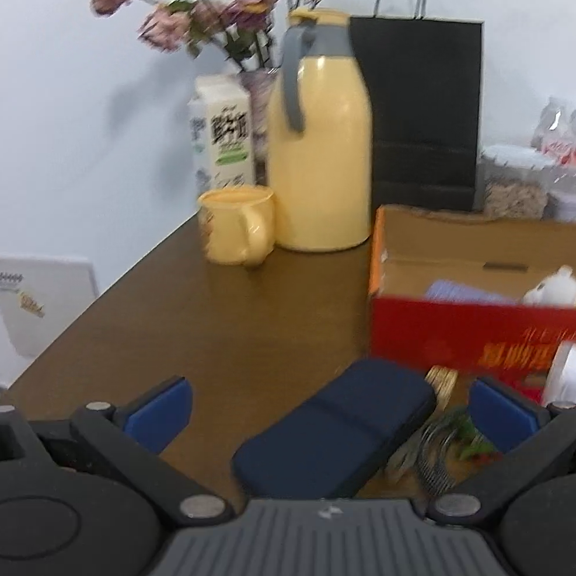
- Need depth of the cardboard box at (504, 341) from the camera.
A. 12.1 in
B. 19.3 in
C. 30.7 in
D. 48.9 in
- A.
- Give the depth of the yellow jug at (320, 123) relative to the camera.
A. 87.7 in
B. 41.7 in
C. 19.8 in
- C.
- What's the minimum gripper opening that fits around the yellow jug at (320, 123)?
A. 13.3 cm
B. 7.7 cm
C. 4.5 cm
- A.
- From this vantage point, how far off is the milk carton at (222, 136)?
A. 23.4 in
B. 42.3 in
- A.
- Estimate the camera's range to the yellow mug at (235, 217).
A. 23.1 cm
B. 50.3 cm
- B.
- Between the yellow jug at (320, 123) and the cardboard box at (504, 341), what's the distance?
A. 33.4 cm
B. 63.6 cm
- A.
